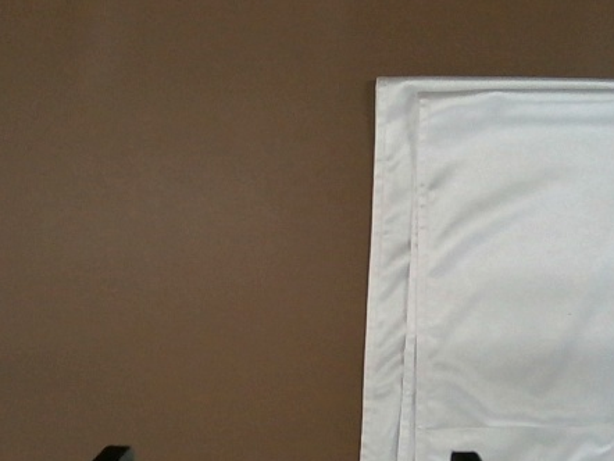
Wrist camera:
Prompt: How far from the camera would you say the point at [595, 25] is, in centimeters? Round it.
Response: roughly 56 cm

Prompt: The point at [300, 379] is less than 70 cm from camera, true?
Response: yes

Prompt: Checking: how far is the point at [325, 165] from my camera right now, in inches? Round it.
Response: roughly 23 in

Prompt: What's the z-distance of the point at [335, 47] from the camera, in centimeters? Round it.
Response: roughly 58 cm

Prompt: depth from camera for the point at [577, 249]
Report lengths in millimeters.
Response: roughly 554 mm

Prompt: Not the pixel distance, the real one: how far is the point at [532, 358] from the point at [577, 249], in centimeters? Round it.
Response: roughly 12 cm

